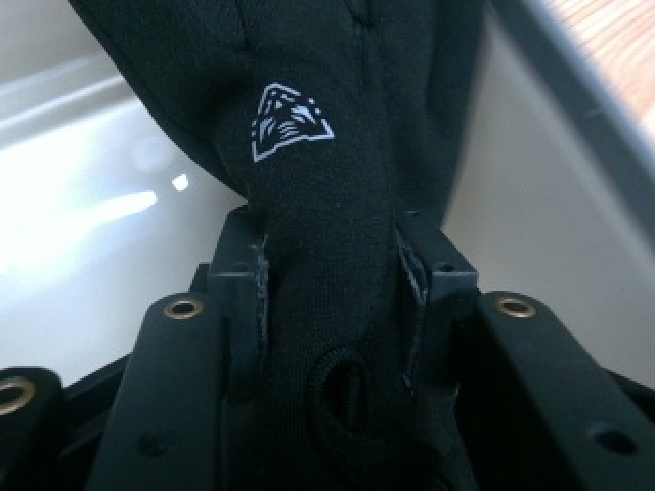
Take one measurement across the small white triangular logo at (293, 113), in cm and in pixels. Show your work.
Real size ≈ 1.4 cm
Edges: (253, 126), (318, 106)
Size in pixels = sqrt((318 - 253)^2 + (126 - 106)^2) = 68 px
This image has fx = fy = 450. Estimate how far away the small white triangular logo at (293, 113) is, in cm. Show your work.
Distance from the camera = focal length * real size / size in pixels = 450 * 1.4 / 68 = 9.3 cm
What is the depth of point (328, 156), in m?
0.090
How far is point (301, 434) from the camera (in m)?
0.077
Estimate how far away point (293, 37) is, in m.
0.101
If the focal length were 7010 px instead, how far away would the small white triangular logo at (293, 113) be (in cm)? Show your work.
Distance from the camera = focal length * real size / size in pixels = 7010 * 1.4 / 68 = 144.3 cm
